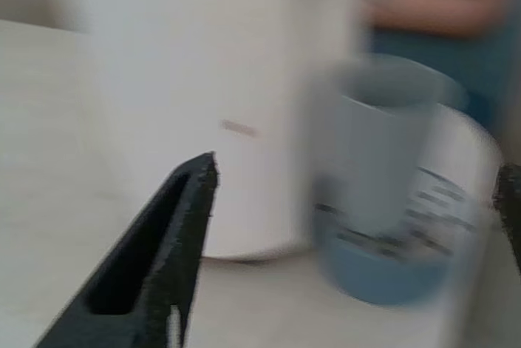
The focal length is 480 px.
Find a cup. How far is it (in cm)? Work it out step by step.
Position in the image: (392, 88)
Edges: (341, 217), (409, 61)
Apparent size = √((409 - 341)² + (217 - 61)²) = 170 px
Actual size ≈ 12.1 cm
Depth = focal length · actual size / apparent size = 480 · 12.1 / 170 = 34.2 cm
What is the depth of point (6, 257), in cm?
41.6
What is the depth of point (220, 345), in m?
0.343
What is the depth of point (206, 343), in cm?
34.4
